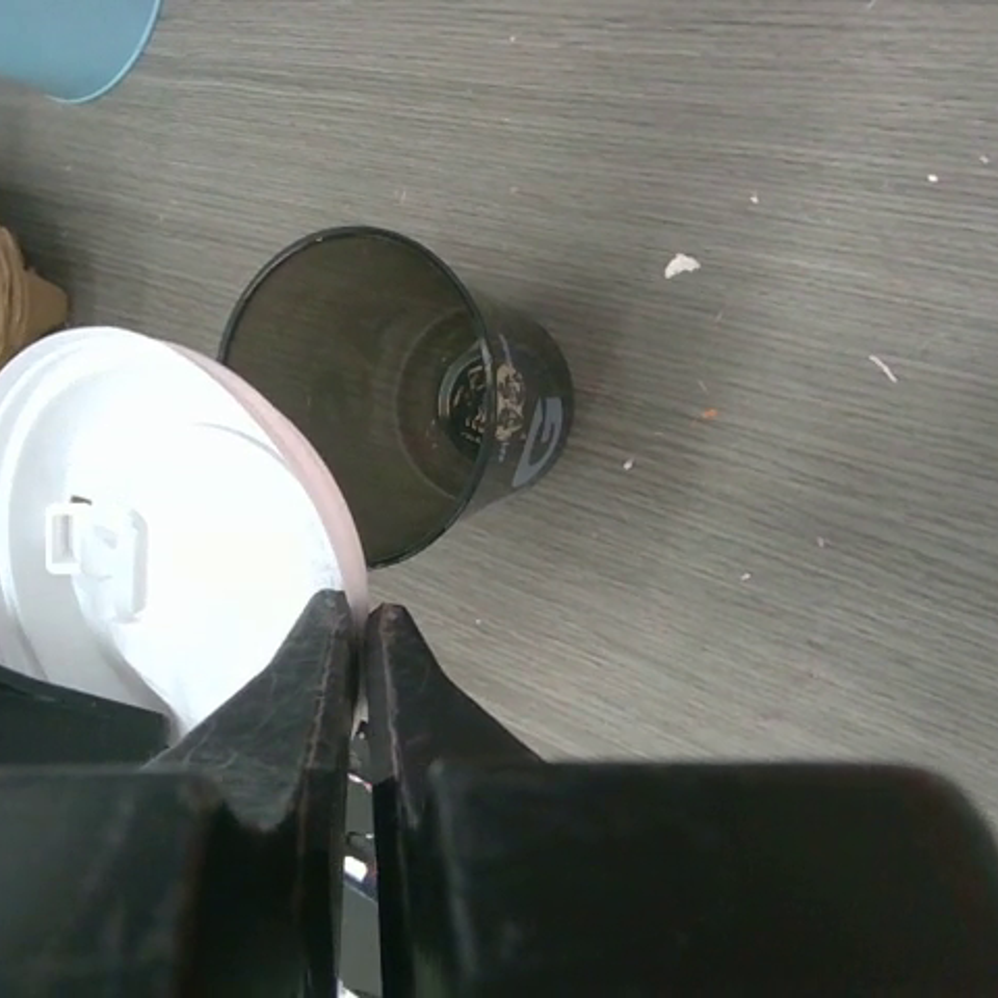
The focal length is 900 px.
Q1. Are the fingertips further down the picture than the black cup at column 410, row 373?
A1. Yes.

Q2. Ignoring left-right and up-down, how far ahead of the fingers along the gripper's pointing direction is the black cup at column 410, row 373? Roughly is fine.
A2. 15 centimetres or so.

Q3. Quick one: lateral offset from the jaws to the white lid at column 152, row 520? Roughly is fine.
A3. 4 centimetres to the left, approximately.

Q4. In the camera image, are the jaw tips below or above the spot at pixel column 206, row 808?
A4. The jaw tips appear above the spot at pixel column 206, row 808 in the camera image.

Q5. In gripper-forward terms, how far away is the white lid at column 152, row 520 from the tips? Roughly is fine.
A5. Approximately 3 centimetres.

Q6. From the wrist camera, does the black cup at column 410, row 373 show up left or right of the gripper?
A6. For the black cup at column 410, row 373, it's right.

